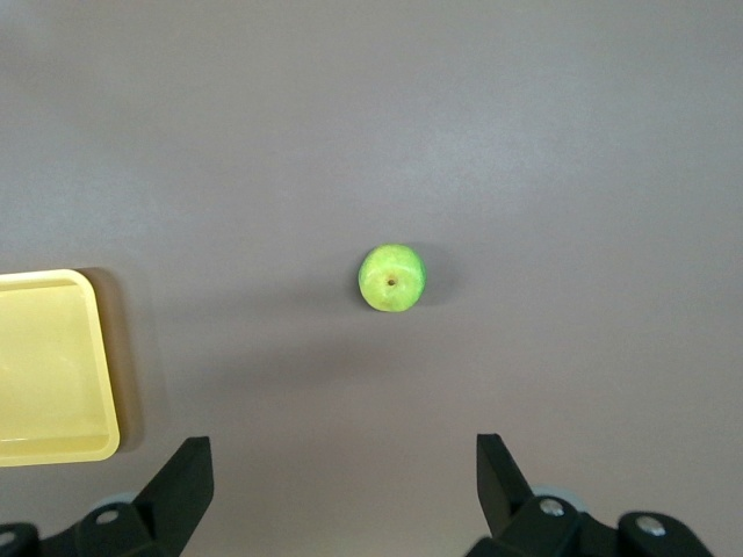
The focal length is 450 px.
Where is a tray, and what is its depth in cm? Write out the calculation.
Pixel: (47, 366)
Opposite edges: (49, 270), (61, 464)
Apparent size = sqrt((61 - 49)**2 + (464 - 270)**2) = 194 px
Physical size ~ 26.9 cm
Distance = focal length * physical size / apparent size = 450 * 26.9 / 194 = 62.4 cm
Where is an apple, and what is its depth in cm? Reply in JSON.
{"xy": [392, 279], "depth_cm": 51.4}
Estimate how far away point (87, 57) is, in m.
0.560
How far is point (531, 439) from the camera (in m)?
0.595
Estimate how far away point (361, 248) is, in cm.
57.3
